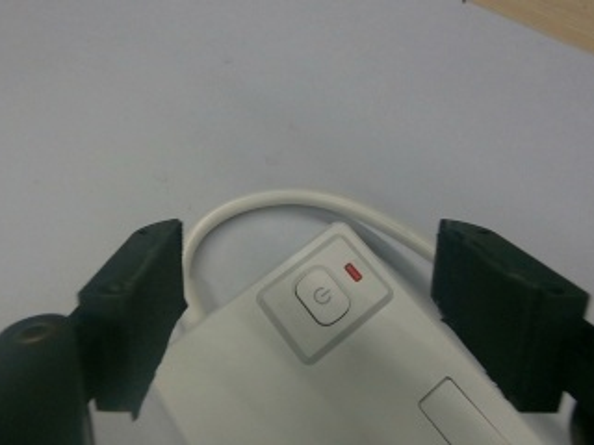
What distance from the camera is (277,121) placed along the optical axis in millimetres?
194

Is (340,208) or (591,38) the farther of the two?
(591,38)

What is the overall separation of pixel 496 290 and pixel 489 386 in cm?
6.5

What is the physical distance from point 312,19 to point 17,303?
0.199 m

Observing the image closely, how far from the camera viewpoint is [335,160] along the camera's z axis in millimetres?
186

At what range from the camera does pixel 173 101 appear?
7.80 inches

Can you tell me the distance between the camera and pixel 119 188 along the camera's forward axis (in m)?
0.180

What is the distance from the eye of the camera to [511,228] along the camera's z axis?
17.4 centimetres

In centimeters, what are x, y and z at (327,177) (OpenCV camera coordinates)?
(1.3, -2.0, 18.3)

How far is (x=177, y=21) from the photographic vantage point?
21.9 cm

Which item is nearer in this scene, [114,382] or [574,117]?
[114,382]

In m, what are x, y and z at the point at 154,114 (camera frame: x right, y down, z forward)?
(-0.070, -0.054, 0.195)

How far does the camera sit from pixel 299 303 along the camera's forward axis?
5.32 inches

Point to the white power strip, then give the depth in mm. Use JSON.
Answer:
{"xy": [362, 371], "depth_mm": 128}

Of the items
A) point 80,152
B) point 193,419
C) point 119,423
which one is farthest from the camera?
point 80,152

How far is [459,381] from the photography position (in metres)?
0.127
